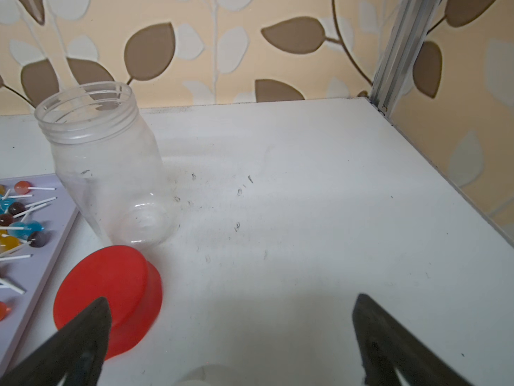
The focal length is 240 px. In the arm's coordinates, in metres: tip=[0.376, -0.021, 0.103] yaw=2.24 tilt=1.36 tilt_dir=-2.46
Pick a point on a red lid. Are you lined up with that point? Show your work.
Red lid: at (113, 273)
Going straight down, the gripper lands at: (234, 379)
Offset right in the image ≈ -0.089 m
Offset up in the image ≈ 0.052 m
Image right, in the arm's axes = (cos(yaw), sin(yaw)) = (cos(2.24), sin(2.24)) = (-0.620, 0.784)
Image up, in the arm's axes = (-sin(yaw), cos(yaw)) = (-0.784, -0.620)
Move = offset right × image right + offset up × image up = -0.089 × (-0.620, 0.784) + 0.052 × (-0.784, -0.620) = (0.014, -0.102) m
Goal = tip + move = (0.376, -0.021) + (0.014, -0.102) = (0.390, -0.123) m
Distance to move = √(0.014² + (-0.102)²) = 0.103 m
Lined up (within 0.02 m)? 0.103 ≥ 0.02, so no
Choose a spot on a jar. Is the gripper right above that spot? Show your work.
Jar: at (109, 168)
Going straight down, the gripper lands at: (234, 379)
Offset right in the image ≈ -0.082 m
Offset up in the image ≈ 0.087 m
Image right, in the arm's axes = (cos(yaw), sin(yaw)) = (cos(2.24), sin(2.24)) = (-0.620, 0.784)
Image up, in the arm's axes = (-sin(yaw), cos(yaw)) = (-0.784, -0.620)
Move = offset right × image right + offset up × image up = -0.082 × (-0.620, 0.784) + 0.087 × (-0.784, -0.620) = (-0.017, -0.118) m
Goal = tip + move = (0.376, -0.021) + (-0.017, -0.118) = (0.359, -0.139) m
Distance to move = √((-0.017)² + (-0.118)²) = 0.119 m
Lined up (within 0.02 m)? 0.119 ≥ 0.02, so no
